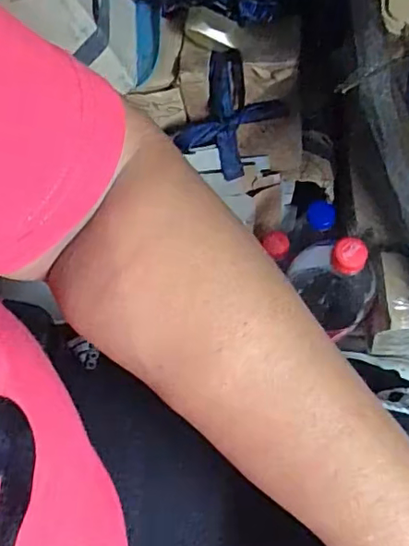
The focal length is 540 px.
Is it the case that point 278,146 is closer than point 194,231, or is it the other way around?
point 194,231

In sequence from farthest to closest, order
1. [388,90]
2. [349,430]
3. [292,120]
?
[292,120] > [388,90] > [349,430]

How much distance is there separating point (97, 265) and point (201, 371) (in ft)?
0.189

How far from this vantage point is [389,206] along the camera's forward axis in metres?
0.565

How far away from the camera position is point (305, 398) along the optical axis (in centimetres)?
20.0

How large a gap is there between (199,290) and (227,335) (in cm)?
2.0

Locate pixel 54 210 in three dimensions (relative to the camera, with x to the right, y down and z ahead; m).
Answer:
(-0.054, -0.023, 0.201)

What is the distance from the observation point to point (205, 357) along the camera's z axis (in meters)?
0.205

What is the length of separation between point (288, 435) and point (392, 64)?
26.6cm

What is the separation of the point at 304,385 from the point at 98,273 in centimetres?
8.9

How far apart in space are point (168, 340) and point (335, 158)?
0.451 m

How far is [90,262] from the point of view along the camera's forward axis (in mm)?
216

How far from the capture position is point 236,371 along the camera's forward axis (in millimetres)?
202

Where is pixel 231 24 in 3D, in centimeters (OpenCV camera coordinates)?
(2.4, -22.1, 46.9)

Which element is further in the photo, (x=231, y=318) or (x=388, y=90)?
(x=388, y=90)

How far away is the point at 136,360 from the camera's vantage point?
226 millimetres

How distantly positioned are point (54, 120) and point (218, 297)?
8.6 cm

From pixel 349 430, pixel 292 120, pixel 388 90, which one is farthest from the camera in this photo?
pixel 292 120

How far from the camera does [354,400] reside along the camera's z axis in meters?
0.205

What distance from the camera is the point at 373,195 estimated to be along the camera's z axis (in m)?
0.578

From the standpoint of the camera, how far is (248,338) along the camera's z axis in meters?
0.202

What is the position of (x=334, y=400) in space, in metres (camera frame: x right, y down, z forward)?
(0.048, 0.047, 0.200)
